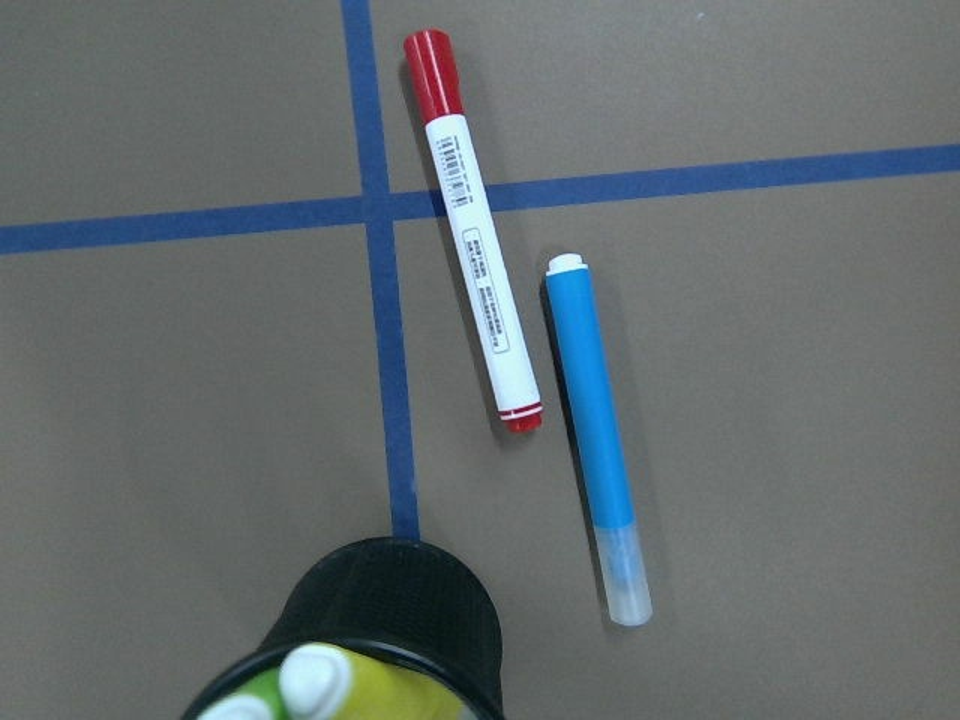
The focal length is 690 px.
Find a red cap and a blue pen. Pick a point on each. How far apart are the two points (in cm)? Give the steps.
Red cap: at (428, 48), depth: about 23.9 cm
Blue pen: at (567, 276), depth: about 24.1 cm
Difference across the image: about 9.2 cm
Depth difference = 24.1 - 23.9 = 0.2 cm
Distance = sqrt(difference across the image^2 + depth difference^2) = sqrt(9.2^2 + 0.2^2) = 9.2 cm
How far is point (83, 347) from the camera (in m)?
0.250
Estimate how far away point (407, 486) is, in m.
0.254
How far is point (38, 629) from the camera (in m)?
0.251
